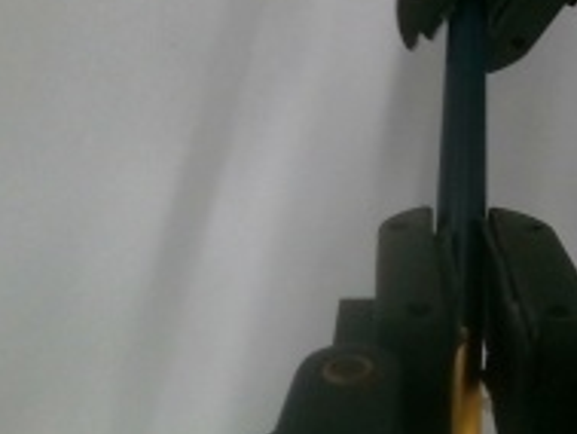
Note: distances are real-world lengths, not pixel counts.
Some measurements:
how far pixel (248, 209) from pixel (297, 120)
Round it. Use a full sentence.
In the real scene, pixel (248, 209) and pixel (297, 120) are separated by 3 centimeters, point to point.
how far apart pixel (50, 246) and pixel (233, 87)
Round it. Use a full sentence.
The vector from pixel (50, 246) to pixel (233, 87) has a length of 6 centimeters.
What's the depth to pixel (178, 90)? Round it. Use a full sentence.
Pixel (178, 90) is at a depth of 17 centimeters.
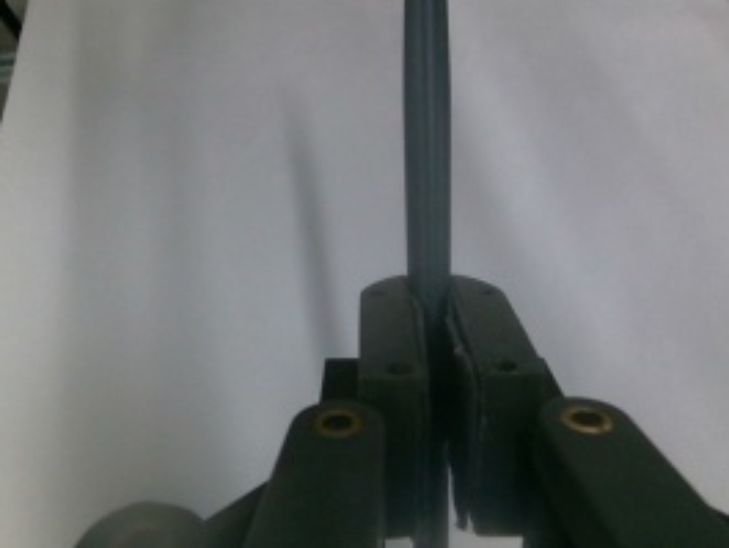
how far pixel (347, 389) from pixel (463, 502)
Round it. Use a full sentence.
In the real scene, pixel (347, 389) and pixel (463, 502) are separated by 2 centimeters, point to point.
how far apart pixel (441, 370) and pixel (493, 461)
Round it. Use a full sentence.
The vector from pixel (441, 370) to pixel (493, 461) has a length of 2 centimeters.
What's the depth to pixel (581, 458)? Round it. Use a full sentence.
Pixel (581, 458) is at a depth of 6 centimeters.
